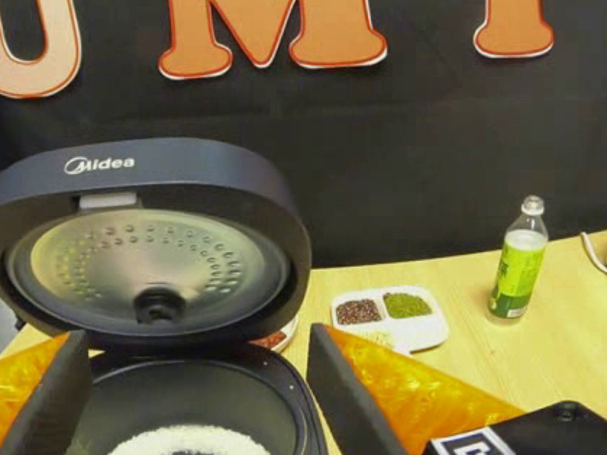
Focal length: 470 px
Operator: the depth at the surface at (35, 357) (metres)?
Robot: Depth: 0.12 m.
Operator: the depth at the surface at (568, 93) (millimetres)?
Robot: Somewhere near 670 mm.
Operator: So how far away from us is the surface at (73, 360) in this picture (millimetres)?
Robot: It's about 124 mm away.
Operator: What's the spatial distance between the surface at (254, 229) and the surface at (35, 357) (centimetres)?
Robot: approx 16 cm
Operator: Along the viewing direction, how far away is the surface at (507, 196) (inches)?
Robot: Looks like 31 in.
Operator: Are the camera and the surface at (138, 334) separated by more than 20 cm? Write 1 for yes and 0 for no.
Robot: 1
